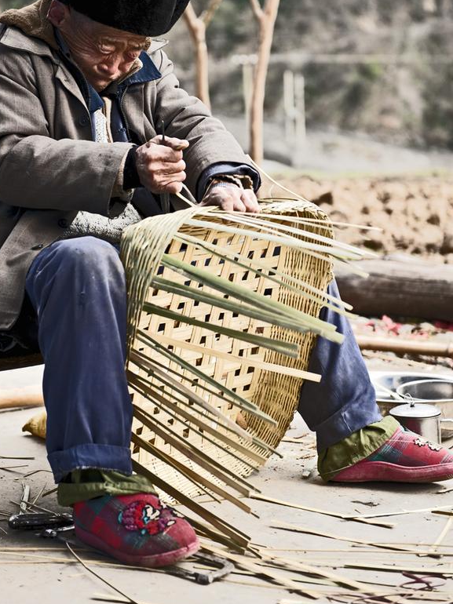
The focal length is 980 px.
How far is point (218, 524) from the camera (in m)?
2.234
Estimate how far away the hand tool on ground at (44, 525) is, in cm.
237.7
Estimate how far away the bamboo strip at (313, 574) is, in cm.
207.0
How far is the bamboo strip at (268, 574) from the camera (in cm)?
208.0
